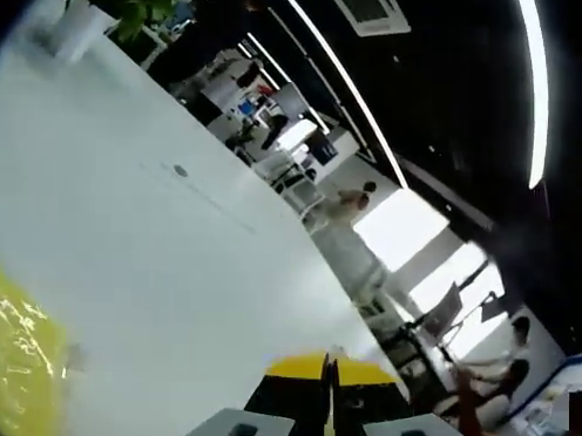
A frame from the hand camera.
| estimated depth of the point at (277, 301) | 41.8 cm |
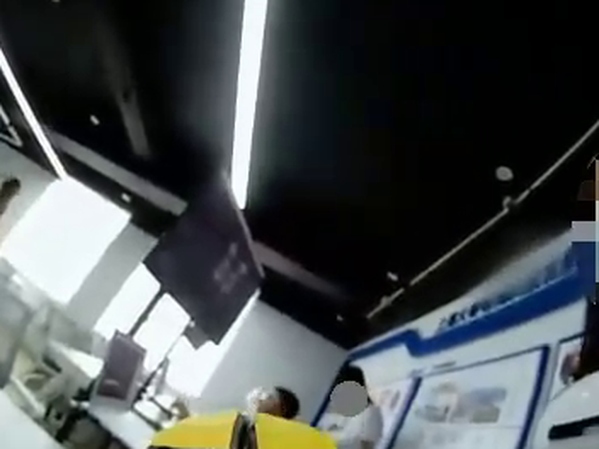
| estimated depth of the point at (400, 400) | 259.9 cm |
